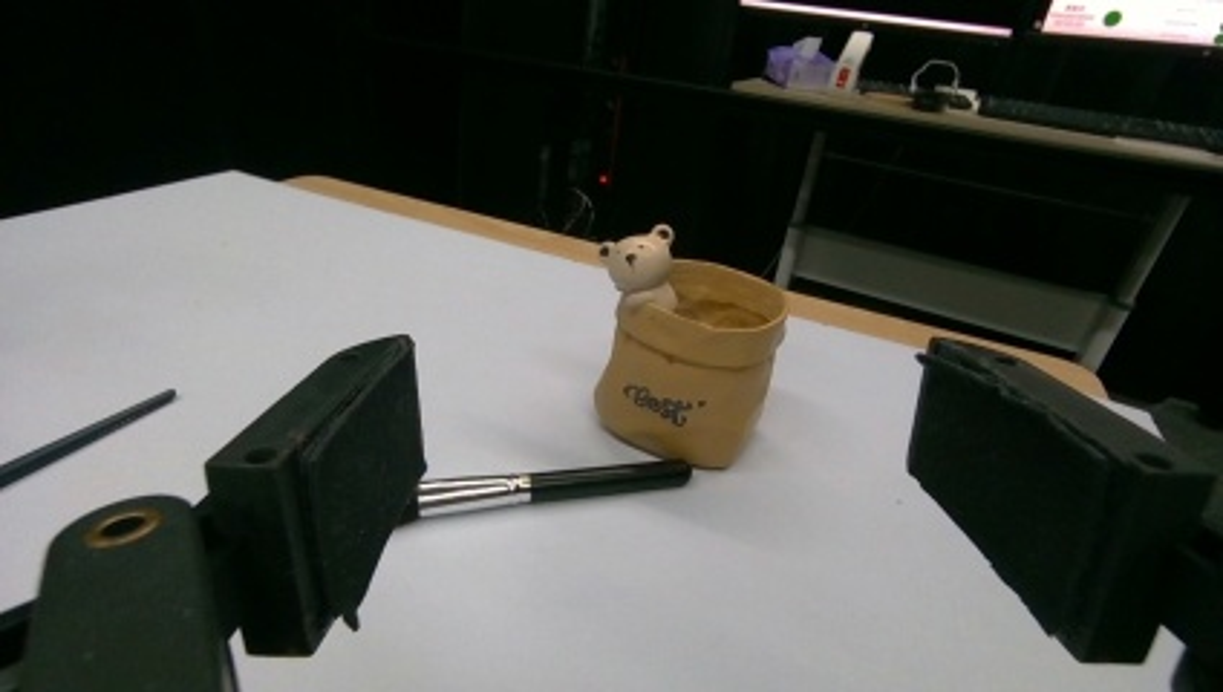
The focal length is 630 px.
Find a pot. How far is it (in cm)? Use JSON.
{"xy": [693, 384], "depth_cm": 27.3}
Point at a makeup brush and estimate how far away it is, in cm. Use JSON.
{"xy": [578, 480], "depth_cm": 27.0}
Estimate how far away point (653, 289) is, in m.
0.272
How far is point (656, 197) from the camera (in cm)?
195.6
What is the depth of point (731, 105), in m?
1.080
